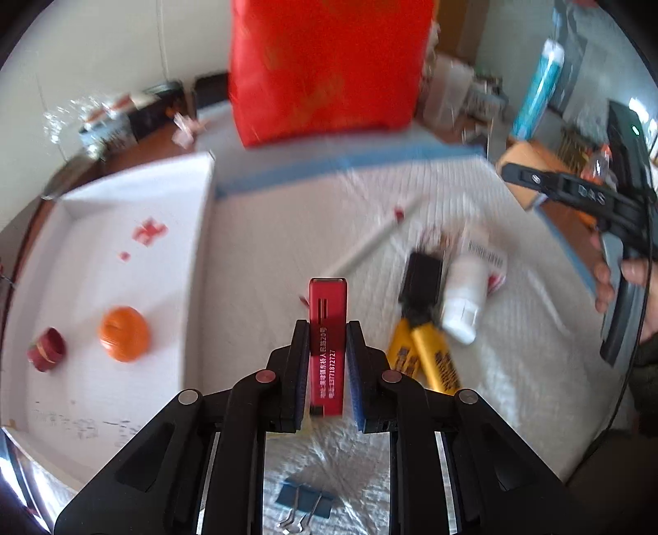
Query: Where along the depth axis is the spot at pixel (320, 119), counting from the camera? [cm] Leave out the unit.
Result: 28.9
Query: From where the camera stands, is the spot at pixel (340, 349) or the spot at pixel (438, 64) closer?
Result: spot at pixel (340, 349)
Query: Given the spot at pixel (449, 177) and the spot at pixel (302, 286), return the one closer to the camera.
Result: spot at pixel (302, 286)
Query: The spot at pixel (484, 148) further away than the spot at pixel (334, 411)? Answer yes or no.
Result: Yes.
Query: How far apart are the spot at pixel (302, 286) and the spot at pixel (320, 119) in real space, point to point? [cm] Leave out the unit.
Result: 22.9
